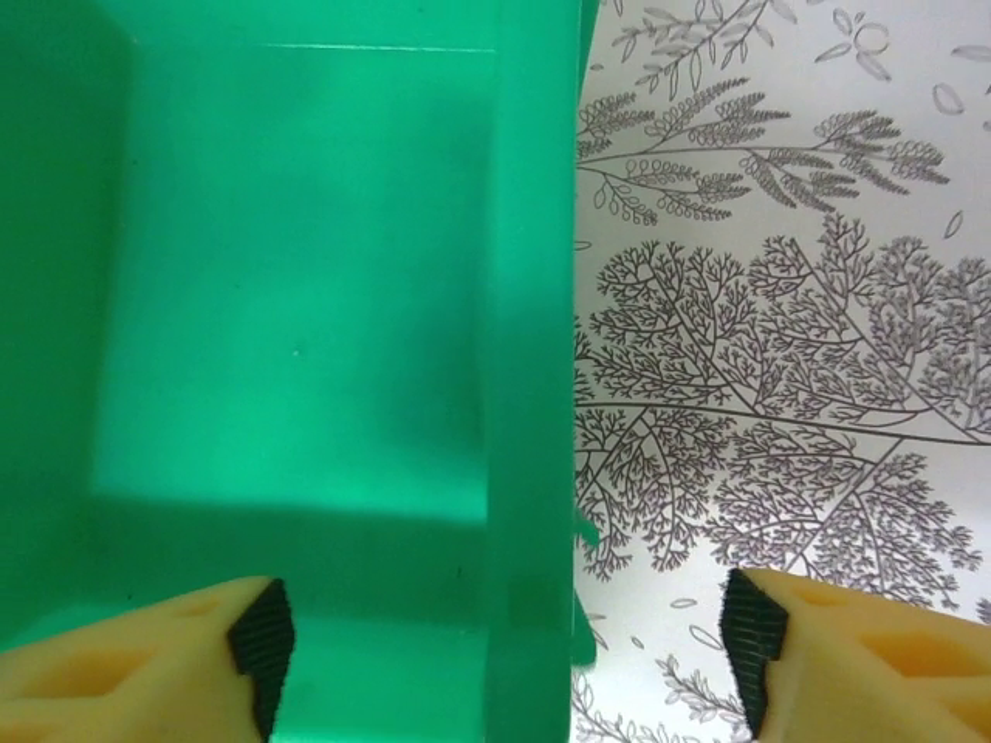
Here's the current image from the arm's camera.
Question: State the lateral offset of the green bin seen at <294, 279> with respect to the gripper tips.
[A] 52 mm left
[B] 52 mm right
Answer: [A]

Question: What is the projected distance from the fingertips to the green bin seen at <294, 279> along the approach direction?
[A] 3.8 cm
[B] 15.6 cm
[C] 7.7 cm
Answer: [C]

